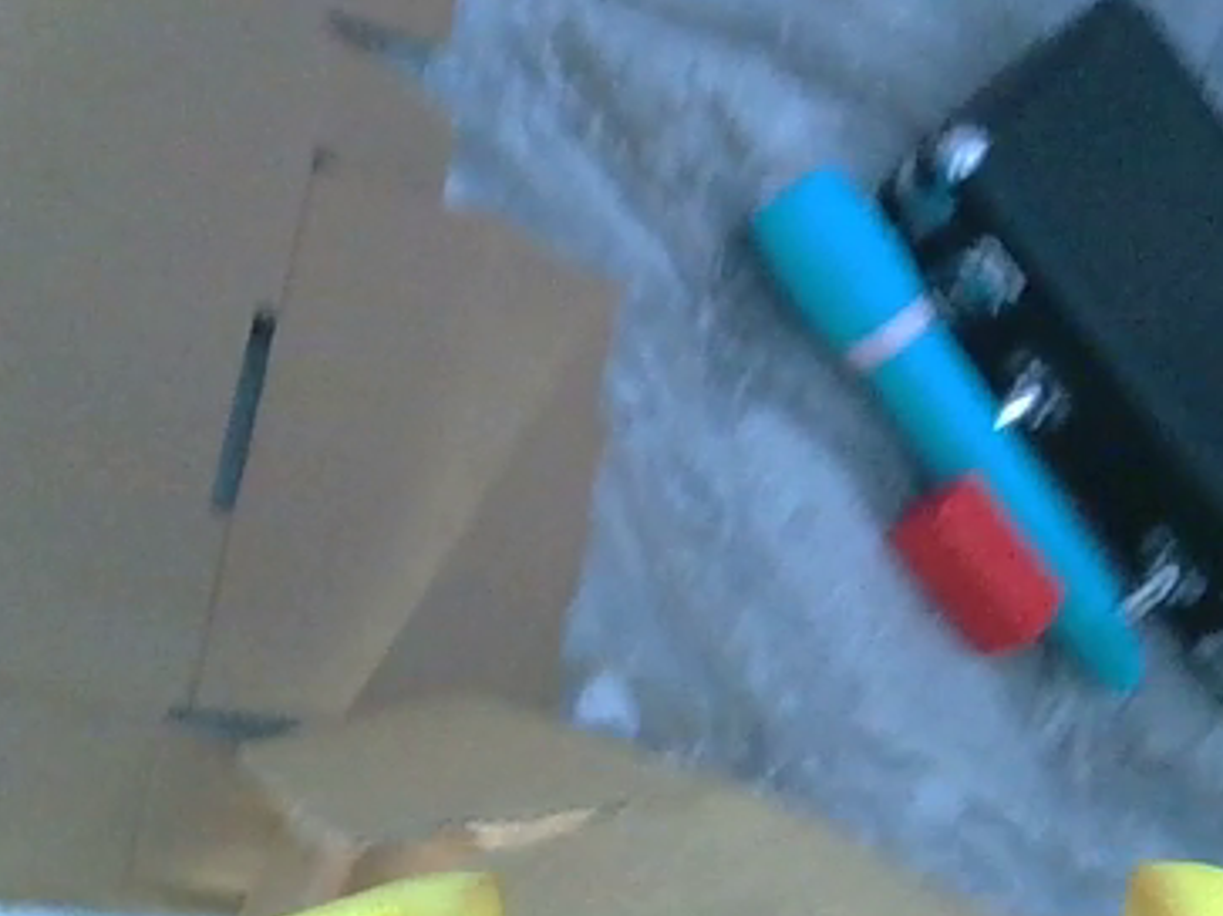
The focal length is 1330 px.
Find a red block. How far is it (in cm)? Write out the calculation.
Location: (958, 543)
Edge pixels: (923, 497), (1033, 638)
Span in pixels = sqrt((1033 - 923)**2 + (638 - 497)**2) = 179 px
True span ~ 6.4 cm
Distance = focal length * true span / span in pixels = 1330 * 6.4 / 179 = 47.6 cm
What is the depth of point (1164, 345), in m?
0.532
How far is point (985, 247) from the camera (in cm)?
50.7
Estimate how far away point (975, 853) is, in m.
0.463
